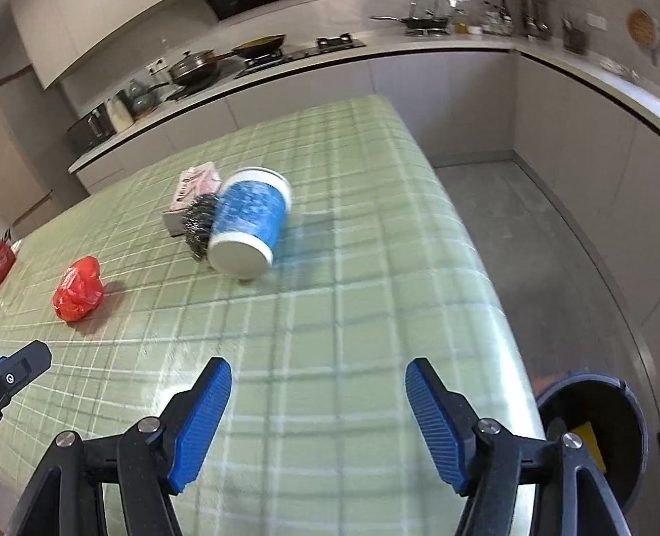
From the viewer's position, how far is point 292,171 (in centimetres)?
37.0

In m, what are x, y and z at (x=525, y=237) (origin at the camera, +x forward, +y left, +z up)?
(1.263, -0.927, 0.155)

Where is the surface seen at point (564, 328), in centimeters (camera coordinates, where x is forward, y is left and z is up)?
(92.9, -90.4, -21.9)

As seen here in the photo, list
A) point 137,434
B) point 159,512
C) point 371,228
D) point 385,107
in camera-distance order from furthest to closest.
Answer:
point 385,107 > point 371,228 > point 137,434 > point 159,512

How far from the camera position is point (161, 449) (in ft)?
0.203

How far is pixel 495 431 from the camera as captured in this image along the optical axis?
0.068 metres

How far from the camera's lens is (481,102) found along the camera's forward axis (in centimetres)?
139.5

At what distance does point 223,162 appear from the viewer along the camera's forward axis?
0.453 m

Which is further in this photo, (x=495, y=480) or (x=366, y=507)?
(x=366, y=507)

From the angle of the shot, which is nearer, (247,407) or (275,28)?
(247,407)

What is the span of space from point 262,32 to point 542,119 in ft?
5.583

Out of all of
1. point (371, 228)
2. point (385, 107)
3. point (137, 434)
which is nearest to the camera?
point (137, 434)

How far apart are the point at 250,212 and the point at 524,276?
1261 mm

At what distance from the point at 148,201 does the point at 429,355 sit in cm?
47.7

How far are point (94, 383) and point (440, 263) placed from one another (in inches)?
12.75

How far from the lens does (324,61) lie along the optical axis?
4.231 feet

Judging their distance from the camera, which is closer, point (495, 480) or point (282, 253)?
point (495, 480)

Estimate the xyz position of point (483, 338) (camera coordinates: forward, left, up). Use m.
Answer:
(0.173, -0.096, -0.043)

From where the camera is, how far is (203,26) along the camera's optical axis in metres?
1.432

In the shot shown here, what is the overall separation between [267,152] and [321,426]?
0.386 metres

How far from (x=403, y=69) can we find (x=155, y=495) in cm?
168.2

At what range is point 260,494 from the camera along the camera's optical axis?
0.449 ft

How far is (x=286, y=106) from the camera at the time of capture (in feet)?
4.746
